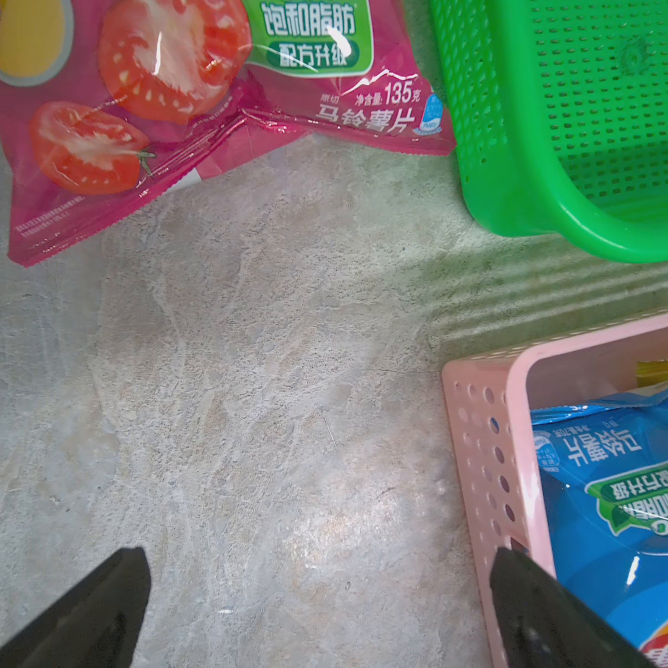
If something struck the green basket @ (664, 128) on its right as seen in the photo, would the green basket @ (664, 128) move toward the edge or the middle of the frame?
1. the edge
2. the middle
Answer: 2
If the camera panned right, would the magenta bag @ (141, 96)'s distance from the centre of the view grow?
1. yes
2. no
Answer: 1
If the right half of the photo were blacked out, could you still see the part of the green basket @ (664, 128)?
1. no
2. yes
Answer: 1
